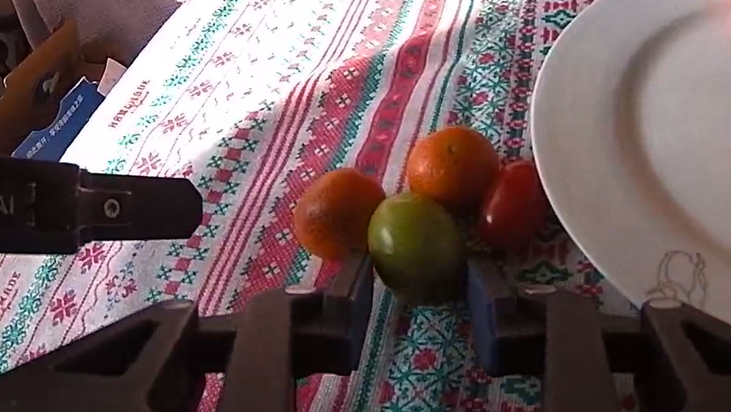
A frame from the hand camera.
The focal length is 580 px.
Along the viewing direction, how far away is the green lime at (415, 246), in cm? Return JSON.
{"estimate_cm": 13.9}

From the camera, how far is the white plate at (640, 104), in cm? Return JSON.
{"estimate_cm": 19.8}

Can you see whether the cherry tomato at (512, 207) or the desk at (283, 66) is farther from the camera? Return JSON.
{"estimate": "desk"}

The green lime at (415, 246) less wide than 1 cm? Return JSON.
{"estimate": false}

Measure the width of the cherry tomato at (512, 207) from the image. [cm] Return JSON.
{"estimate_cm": 2.0}

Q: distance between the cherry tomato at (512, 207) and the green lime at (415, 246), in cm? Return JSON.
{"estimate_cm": 4.5}

